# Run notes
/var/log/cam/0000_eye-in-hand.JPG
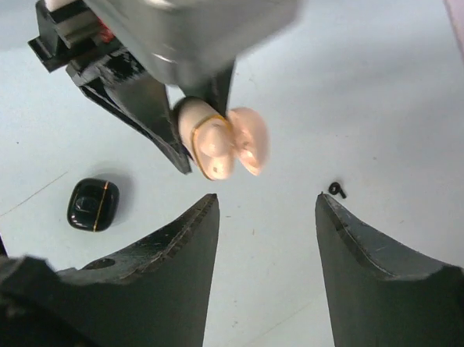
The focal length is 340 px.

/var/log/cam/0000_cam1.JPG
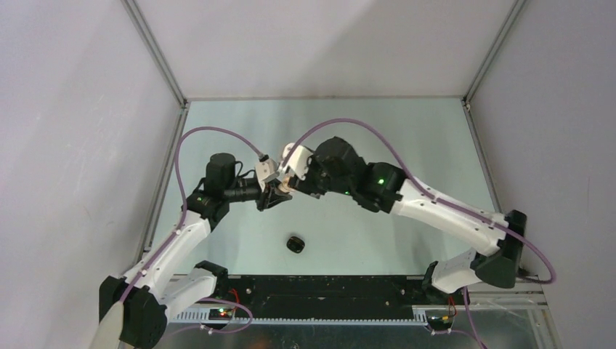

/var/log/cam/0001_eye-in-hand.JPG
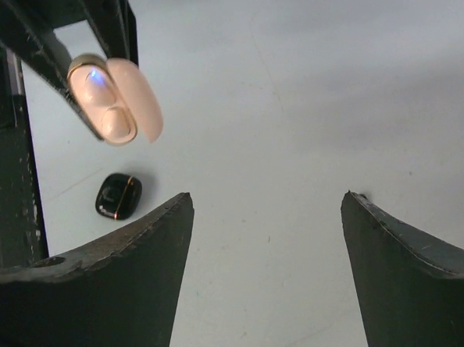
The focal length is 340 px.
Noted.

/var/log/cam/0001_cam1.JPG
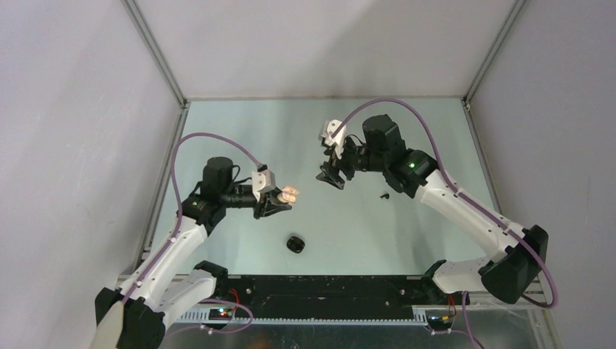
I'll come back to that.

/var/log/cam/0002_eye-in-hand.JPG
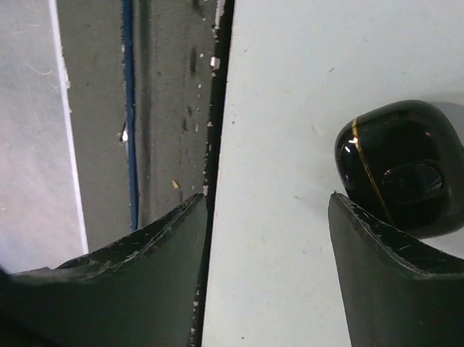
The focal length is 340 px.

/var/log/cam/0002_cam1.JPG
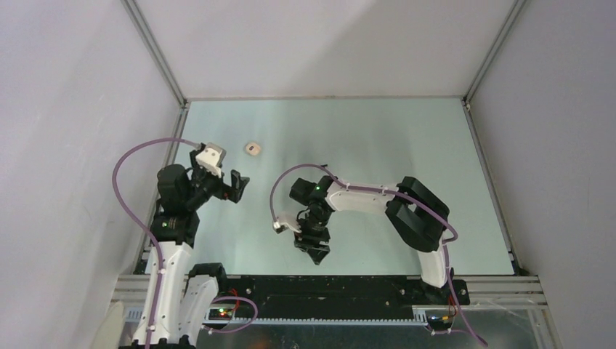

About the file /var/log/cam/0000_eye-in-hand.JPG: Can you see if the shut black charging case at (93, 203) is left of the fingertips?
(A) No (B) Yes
B
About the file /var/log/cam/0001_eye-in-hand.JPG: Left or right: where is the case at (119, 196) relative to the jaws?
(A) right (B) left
B
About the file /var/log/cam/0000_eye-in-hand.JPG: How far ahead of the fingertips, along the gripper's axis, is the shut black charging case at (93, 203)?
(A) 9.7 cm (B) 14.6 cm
A
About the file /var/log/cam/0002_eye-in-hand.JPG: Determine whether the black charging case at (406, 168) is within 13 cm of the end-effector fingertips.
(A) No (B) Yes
B
